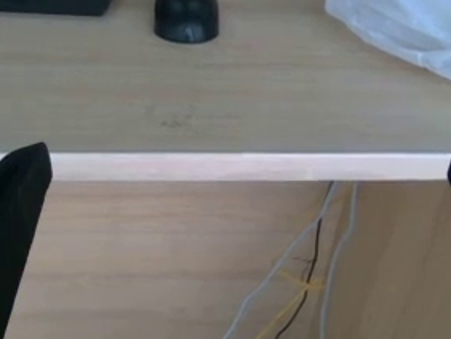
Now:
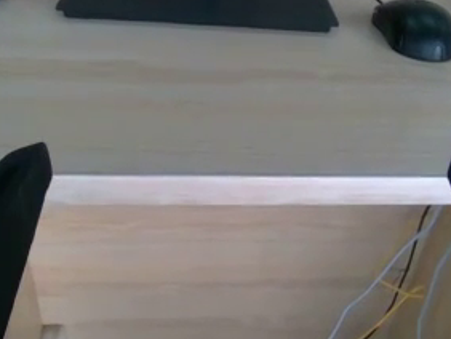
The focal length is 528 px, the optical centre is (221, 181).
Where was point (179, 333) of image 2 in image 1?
[95, 324]
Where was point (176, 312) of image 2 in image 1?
[88, 303]
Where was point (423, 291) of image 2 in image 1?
[327, 282]
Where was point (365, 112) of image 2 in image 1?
[61, 92]
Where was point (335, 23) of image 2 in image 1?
[108, 7]
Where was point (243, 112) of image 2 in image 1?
out of view
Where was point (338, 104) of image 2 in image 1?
[41, 85]
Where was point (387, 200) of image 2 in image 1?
hidden
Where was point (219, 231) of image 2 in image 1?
[116, 221]
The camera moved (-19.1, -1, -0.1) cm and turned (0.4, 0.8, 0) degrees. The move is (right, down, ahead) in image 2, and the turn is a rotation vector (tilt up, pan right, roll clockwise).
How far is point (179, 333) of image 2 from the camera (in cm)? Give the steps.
In image 1: (95, 324)
Lens distortion: small
With the camera's turn undone = (95, 324) rotated by (-0.4, -0.8, 0) degrees = (87, 328)
Disparity in x = 87 - 179 = -92 px
Pixels from centre = 87 - 221 = -134 px
Depth = (focal length * move right - pixels from centre * move ahead) / disparity = (528 * (-19.1) - (-134) * (-0.1)) / (-92) = (-10084.8 - 13.4) / (-92) = -10098.2 / (-92) = 109.8 cm
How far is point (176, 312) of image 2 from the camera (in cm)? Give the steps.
In image 1: (88, 303)
Lens distortion: small
With the camera's turn undone = (88, 303) rotated by (-0.4, -0.8, 0) degrees = (80, 307)
Disparity in x = 80 - 176 = -96 px
Pixels from centre = 80 - 221 = -141 px
Depth = (focal length * move right - pixels from centre * move ahead) / disparity = (528 * (-19.1) - (-141) * (-0.1)) / (-96) = (-10084.8 - 14.1) / (-96) = -10098.9 / (-96) = 105.2 cm
